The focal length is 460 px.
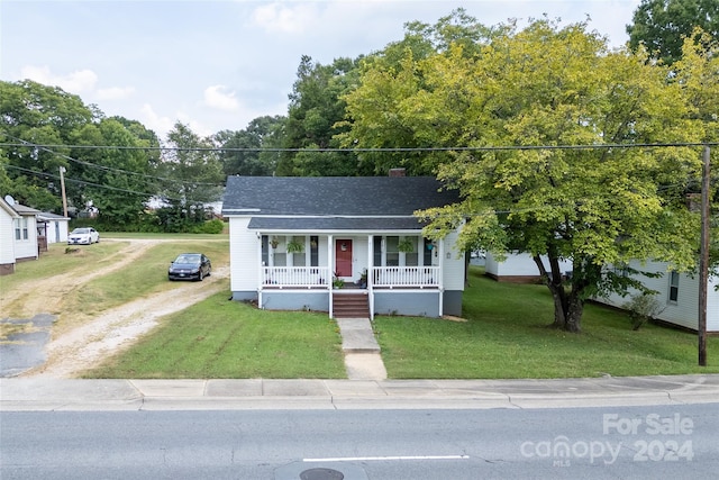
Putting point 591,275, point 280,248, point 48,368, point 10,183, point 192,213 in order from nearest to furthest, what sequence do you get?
point 48,368 → point 591,275 → point 280,248 → point 10,183 → point 192,213

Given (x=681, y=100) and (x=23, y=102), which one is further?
(x=23, y=102)

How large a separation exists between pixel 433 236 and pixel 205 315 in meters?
9.21

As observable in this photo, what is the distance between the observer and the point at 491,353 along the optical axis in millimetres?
14328

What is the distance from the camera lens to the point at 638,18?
127 ft

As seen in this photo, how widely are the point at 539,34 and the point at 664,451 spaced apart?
14.3 metres

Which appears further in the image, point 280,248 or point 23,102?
point 23,102

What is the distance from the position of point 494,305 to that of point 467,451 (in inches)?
681

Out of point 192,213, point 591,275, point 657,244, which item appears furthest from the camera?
point 192,213

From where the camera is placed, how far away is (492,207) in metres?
16.4

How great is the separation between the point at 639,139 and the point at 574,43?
3986 mm

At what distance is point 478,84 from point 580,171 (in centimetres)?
490

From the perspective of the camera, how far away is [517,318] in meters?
21.1

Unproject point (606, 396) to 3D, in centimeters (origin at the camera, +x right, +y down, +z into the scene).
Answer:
(579, 367, 1090)

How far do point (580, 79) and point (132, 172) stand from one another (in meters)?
52.1

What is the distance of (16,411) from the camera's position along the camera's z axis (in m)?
9.11

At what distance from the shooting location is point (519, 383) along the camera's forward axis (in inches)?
459

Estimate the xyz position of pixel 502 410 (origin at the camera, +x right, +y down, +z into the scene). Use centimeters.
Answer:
(301, 358, 973)

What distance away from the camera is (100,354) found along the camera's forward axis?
12.9 m

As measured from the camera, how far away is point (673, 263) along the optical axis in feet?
47.2

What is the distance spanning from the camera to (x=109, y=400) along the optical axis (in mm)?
9805

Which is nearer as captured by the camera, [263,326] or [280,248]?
[263,326]

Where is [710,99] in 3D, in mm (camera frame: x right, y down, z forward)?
(12193, -4877, 16109)
